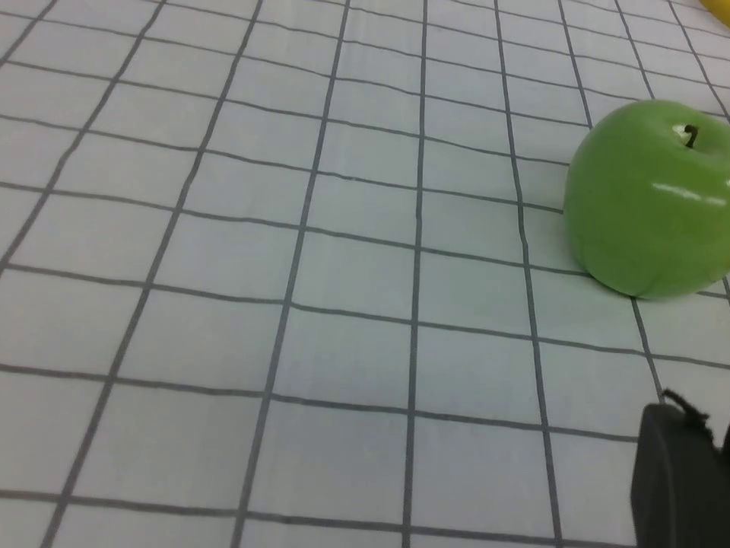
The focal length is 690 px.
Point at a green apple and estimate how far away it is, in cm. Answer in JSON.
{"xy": [668, 180], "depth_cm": 25.3}
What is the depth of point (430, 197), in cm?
31.2
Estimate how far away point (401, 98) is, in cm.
36.2
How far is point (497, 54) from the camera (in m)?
0.417
